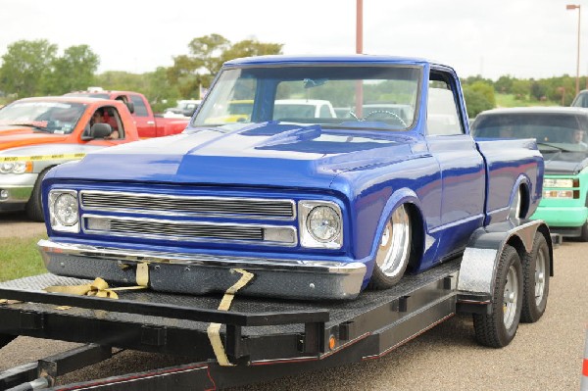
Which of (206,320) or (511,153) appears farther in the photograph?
(511,153)

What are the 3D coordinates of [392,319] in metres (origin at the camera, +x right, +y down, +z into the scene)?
(0.53, 0.66, 5.04)

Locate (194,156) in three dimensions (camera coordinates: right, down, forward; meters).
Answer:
(-0.53, -0.21, 5.02)

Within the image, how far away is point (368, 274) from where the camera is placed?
4.90m

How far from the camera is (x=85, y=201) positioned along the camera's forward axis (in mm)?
5211

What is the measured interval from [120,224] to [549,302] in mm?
4578

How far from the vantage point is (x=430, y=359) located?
6344mm

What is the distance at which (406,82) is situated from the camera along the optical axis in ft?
21.0

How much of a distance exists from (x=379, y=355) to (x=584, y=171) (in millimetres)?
7842

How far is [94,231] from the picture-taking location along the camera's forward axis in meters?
5.21

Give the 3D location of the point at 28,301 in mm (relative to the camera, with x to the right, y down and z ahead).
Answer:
(-1304, 521, 4637)

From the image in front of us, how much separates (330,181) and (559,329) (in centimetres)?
336

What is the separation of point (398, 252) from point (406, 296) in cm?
41

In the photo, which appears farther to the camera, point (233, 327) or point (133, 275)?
point (133, 275)

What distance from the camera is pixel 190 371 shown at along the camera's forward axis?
432 centimetres

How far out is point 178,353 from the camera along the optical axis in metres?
4.43

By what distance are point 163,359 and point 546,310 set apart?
3.54 m

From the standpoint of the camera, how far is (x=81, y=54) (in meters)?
73.2

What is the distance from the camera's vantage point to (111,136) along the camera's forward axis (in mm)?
14000

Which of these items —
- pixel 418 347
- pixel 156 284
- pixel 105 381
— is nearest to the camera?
pixel 105 381

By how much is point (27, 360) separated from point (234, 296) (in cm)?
197

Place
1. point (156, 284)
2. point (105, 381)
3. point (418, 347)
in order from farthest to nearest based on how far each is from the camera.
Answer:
point (418, 347) → point (156, 284) → point (105, 381)
